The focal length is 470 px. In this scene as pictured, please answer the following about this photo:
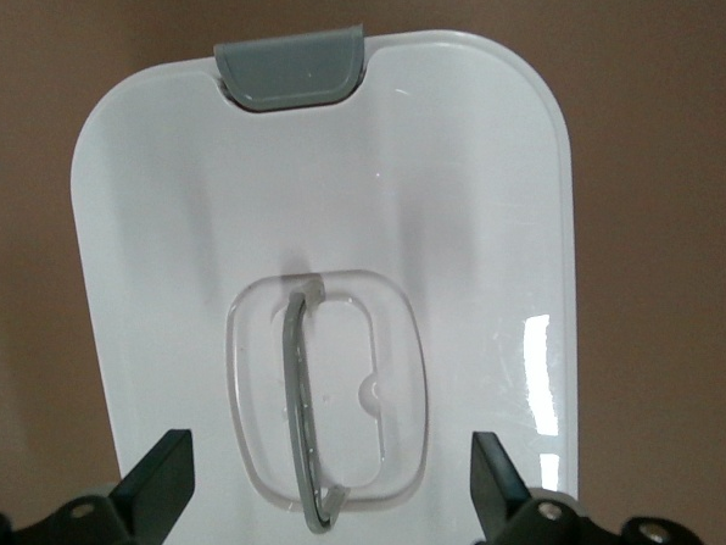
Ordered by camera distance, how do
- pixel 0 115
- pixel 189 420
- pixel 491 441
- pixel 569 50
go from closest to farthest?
1. pixel 491 441
2. pixel 189 420
3. pixel 569 50
4. pixel 0 115

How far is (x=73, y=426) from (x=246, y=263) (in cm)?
32.0

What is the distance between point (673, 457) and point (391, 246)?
0.33m

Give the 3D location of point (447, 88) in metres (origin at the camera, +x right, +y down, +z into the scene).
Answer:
(0.036, -0.078, 0.199)

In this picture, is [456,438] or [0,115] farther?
[0,115]

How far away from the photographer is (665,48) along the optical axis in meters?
0.33

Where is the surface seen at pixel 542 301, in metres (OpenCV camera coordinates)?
(0.080, 0.013, 0.211)

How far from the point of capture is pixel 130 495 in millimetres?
115

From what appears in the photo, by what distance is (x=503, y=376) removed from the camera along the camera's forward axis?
218 millimetres

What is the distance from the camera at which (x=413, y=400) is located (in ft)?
0.74

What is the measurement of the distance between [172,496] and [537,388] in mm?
160

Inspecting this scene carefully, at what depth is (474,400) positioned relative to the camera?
8.73 inches

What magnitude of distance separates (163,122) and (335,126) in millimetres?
78

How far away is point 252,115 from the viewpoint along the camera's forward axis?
20.8 centimetres

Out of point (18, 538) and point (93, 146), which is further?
point (93, 146)

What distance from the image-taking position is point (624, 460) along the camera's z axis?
383mm

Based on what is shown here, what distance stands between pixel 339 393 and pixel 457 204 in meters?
0.10

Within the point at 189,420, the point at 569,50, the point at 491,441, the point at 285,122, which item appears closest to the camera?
the point at 491,441

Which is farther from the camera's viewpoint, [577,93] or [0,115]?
[0,115]

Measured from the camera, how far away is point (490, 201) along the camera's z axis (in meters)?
0.20

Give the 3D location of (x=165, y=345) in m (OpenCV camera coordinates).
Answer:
(-0.098, 0.036, 0.231)

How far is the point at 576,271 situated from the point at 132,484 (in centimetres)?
33.6

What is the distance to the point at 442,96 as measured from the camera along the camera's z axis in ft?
0.66
